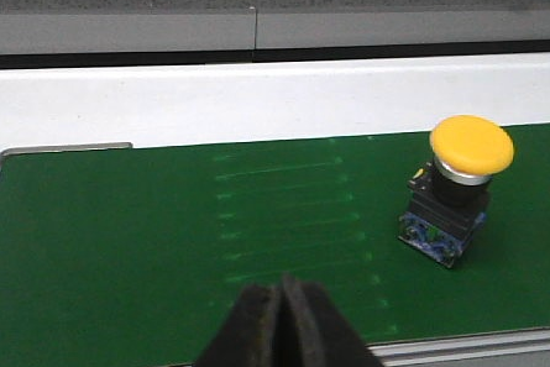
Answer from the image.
1. Is the width of the yellow button at pixel (x=471, y=143) greater than 8 centimetres?
nope
2. Does the yellow button at pixel (x=471, y=143) have to shift right or left so it's in the horizontal middle of the photo?
left
